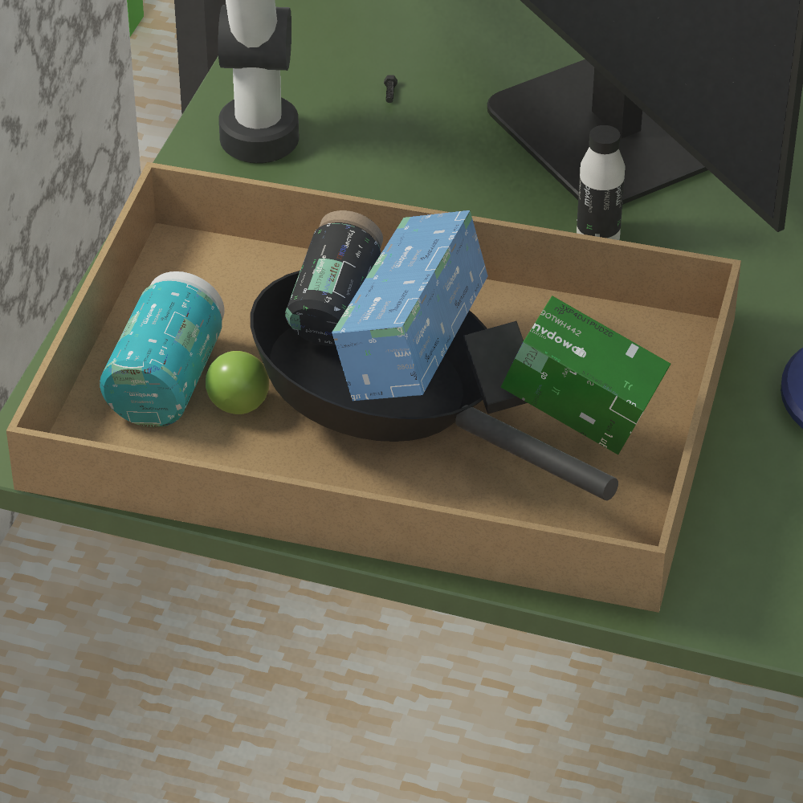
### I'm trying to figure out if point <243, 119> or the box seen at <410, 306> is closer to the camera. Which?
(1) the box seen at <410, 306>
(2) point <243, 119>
1

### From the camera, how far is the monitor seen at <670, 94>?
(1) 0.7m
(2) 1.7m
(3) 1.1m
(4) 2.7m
4

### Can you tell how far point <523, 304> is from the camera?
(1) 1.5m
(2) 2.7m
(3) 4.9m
2

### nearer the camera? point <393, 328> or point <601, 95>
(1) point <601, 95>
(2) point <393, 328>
2

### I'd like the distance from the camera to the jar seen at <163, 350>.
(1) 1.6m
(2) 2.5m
2

